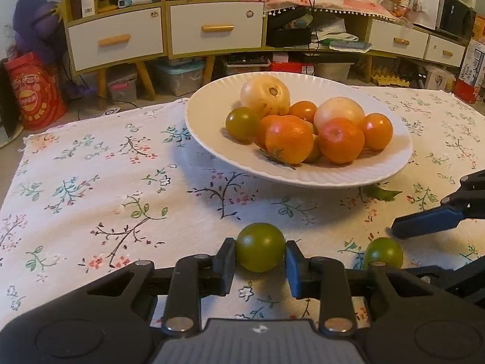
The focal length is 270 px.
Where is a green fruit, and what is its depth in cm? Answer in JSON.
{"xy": [260, 245], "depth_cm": 14.6}
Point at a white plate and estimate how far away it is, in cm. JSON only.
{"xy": [208, 109], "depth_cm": 24.2}
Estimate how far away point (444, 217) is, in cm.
14.4
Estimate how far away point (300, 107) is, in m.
0.260
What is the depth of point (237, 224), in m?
0.188
